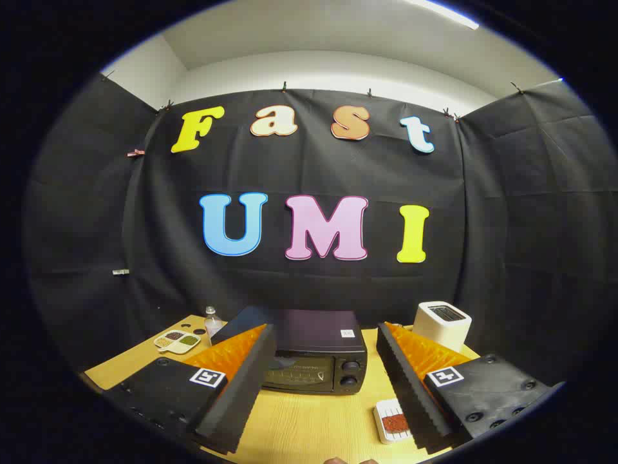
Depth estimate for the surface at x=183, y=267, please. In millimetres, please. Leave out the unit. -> 843
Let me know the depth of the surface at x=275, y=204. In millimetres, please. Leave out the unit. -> 908
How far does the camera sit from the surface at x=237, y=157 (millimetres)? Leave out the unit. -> 906
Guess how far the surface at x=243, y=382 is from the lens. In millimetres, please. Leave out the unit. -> 67
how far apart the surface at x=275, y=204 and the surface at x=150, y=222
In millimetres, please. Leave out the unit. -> 658
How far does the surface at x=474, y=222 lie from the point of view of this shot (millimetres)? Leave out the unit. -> 899
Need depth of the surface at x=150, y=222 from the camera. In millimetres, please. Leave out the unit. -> 842
